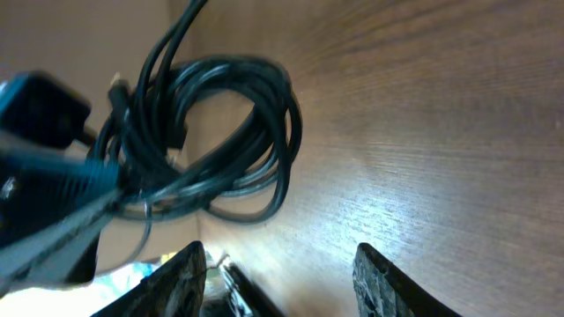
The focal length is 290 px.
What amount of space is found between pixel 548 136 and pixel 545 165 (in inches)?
0.50

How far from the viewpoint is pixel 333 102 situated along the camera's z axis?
24.1cm

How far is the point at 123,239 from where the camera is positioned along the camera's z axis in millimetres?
891

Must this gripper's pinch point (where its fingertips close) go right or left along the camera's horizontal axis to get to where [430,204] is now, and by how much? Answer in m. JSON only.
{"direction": "right", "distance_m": 0.092}

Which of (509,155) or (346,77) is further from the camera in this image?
(346,77)

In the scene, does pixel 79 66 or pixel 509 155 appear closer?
pixel 509 155

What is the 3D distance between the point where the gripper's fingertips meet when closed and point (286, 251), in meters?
0.280

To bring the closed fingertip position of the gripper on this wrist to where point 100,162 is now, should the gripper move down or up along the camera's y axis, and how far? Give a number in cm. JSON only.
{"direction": "up", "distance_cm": 3.2}

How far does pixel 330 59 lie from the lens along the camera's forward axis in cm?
23.5

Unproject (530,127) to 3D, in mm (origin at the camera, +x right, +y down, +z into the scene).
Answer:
(111, -13, 125)

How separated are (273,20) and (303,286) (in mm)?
304

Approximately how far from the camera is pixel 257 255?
46.2 cm

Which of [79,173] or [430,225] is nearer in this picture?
[79,173]

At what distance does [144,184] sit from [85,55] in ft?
2.821

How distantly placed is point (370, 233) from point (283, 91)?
14.3cm

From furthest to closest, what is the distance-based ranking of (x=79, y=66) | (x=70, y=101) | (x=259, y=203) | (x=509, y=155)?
(x=79, y=66) > (x=259, y=203) > (x=70, y=101) > (x=509, y=155)

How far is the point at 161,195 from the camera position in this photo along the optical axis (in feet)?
0.461

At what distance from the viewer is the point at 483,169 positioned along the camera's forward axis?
14.4 centimetres

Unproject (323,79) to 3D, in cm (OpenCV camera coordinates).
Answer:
(3.8, -6.7, 24.7)

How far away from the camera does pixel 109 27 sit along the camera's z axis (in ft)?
2.669

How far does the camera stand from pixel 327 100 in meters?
0.247

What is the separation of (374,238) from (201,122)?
537 mm

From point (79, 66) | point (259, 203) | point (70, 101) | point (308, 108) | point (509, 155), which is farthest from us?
point (79, 66)

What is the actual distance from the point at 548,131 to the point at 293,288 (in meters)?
0.313

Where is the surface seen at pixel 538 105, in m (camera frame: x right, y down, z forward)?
(0.111, -0.022, 0.121)

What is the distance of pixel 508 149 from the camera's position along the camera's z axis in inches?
5.26

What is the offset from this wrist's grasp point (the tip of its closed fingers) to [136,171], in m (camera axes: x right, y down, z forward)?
(-0.074, -0.028, 0.052)
